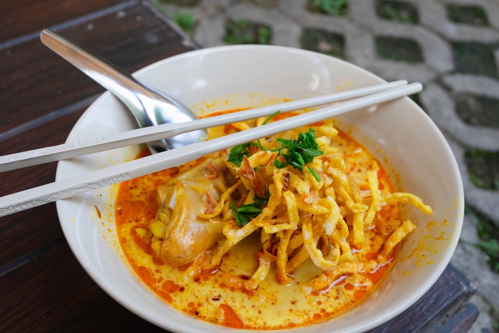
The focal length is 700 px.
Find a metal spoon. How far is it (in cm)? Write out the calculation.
Position in the image: (128, 92)
Endpoints: (42, 30), (198, 140)
Apparent span = sqrt((198 - 42)**2 + (140 - 30)**2) = 191 px
Physical span ~ 9.5 cm
Depth = focal length * physical span / apparent span = 700 * 9.5 / 191 = 34.8 cm
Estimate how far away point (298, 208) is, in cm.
31.4
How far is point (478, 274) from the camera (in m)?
0.492
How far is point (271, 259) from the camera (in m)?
0.321
